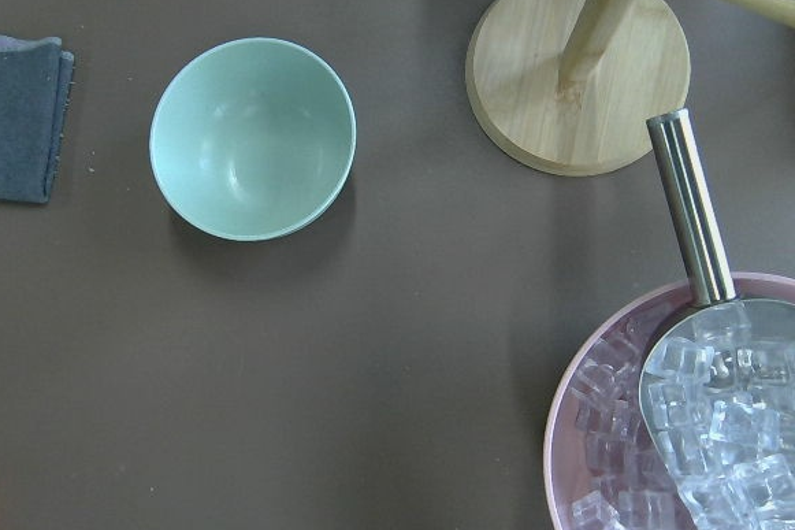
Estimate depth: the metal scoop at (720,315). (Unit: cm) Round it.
Approximately 32 cm

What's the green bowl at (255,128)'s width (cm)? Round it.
Approximately 13 cm

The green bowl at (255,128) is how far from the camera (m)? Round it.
Approximately 0.45 m

